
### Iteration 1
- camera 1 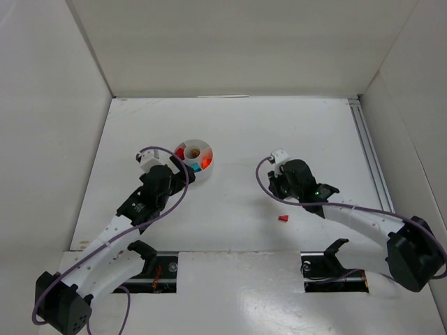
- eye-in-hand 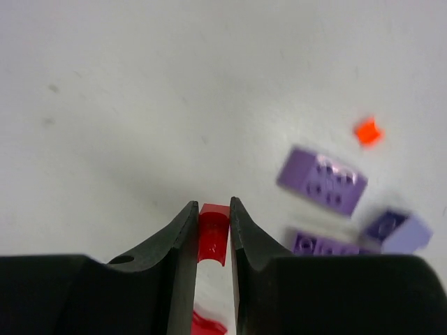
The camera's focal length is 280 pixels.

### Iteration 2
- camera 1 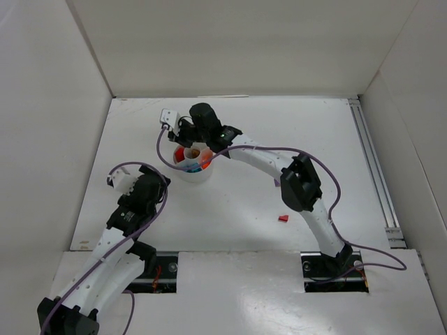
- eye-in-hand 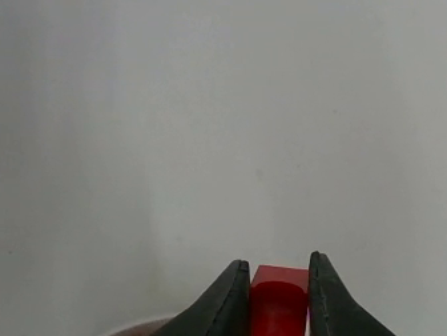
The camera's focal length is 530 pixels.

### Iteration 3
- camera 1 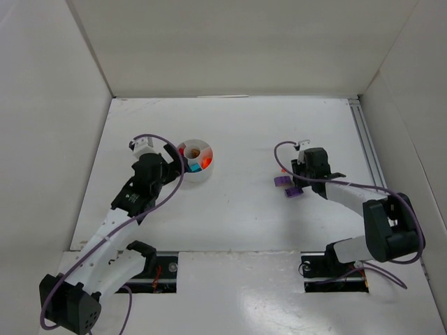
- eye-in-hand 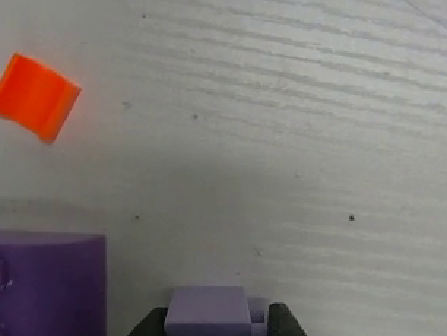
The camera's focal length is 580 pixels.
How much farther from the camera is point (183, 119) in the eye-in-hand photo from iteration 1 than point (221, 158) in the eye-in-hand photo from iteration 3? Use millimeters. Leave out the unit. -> 66
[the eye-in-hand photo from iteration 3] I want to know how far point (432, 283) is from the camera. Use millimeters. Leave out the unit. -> 153
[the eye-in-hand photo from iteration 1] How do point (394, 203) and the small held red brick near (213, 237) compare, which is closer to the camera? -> small held red brick near (213, 237)
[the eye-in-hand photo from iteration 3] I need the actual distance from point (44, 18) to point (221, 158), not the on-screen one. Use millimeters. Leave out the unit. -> 56
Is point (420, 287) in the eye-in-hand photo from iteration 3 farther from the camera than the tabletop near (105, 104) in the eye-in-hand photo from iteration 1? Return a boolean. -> false
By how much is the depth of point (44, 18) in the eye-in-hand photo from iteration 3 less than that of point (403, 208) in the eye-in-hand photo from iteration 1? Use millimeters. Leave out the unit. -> 63
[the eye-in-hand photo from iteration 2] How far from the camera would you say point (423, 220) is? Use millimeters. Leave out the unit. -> 352
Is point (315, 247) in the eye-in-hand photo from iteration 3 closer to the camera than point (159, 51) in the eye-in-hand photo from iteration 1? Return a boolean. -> true
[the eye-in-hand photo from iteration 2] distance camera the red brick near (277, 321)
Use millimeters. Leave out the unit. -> 134
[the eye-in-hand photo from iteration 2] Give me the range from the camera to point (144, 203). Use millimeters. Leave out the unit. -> 321
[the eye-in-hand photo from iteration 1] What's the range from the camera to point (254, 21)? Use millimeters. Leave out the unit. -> 216
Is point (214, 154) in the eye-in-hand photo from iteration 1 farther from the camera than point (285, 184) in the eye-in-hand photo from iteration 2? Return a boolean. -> false
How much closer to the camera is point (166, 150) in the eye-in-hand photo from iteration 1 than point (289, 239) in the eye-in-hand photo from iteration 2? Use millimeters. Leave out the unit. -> 110
